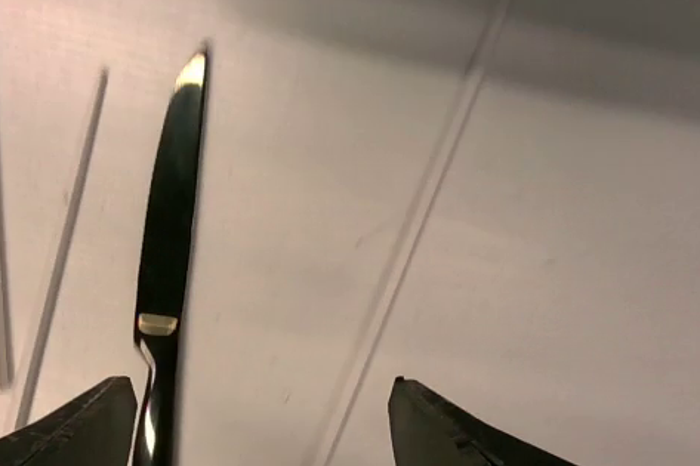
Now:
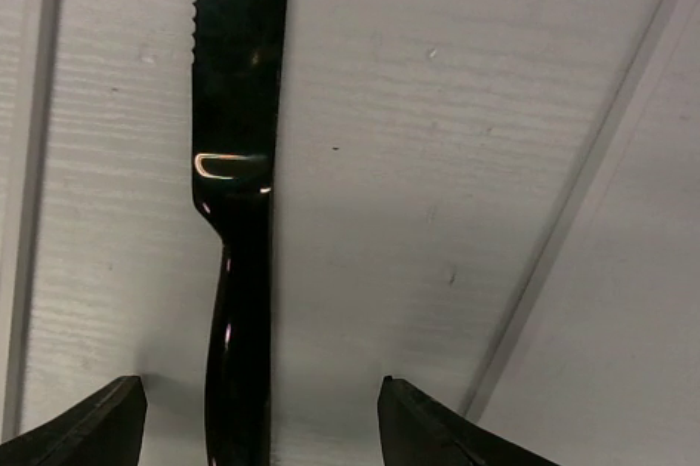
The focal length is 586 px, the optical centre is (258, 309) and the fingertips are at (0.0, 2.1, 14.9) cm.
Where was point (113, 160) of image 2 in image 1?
[92, 317]
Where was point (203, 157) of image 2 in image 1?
[141, 317]
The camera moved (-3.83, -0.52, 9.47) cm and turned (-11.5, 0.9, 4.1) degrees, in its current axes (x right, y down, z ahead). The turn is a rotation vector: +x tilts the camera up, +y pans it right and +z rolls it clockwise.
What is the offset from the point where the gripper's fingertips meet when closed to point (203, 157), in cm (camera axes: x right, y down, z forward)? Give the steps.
In image 1: (141, 317)
Lens distortion: small
With the camera's turn undone = (141, 317) rotated by (11.5, -0.9, -4.1) degrees = (126, 207)
Shift in x = 126 − 203 = -77 px
Pixels from centre = 126 − 258 = -132 px
Depth = (focal length × move right − pixels from centre × move ahead) / shift = (586 × (-3.83) − (-132) × 9.47) / (-77) = (-2244.38 − (-1250.04)) / (-77) = -994.34 / (-77) = 12.9 cm
Right of the camera = (x − centre x) × depth / focal length = (203 − 258) × 12.9 / 586 = -1.2 cm
Down from the camera = (y − centre y) × depth / focal length = (157 − 309) × 12.9 / 586 = -3.3 cm
Offset = (right, down, depth) − fingertips = (-1.2, -3.3, 12.9) − (0.0, 2.1, 14.9) = (-1.2, -5.4, -2.0) cm
Between the fingers? no
